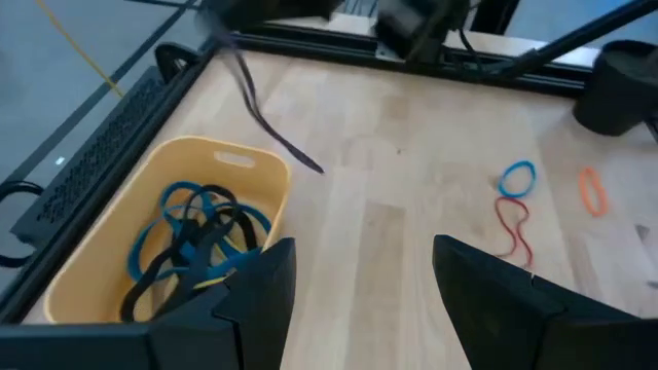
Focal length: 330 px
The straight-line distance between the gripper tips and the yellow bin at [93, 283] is 0.280 m.
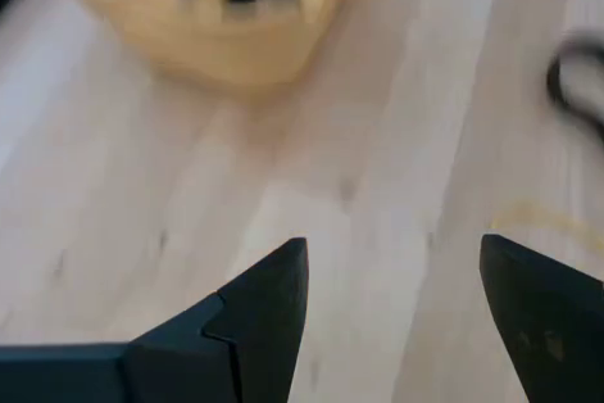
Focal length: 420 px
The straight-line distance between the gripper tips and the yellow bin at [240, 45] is 0.133 m.
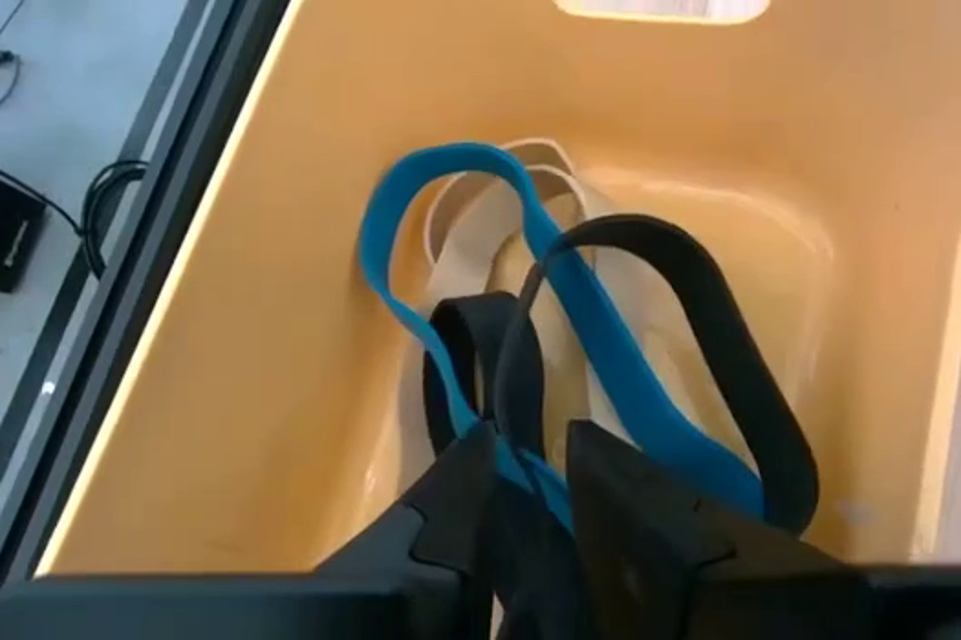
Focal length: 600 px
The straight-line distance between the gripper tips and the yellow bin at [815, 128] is 0.105 m.
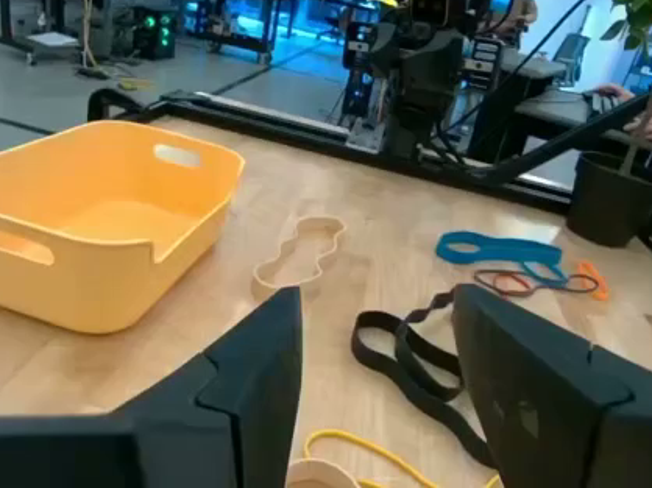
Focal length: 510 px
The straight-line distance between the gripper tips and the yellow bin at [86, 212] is 0.398 m.
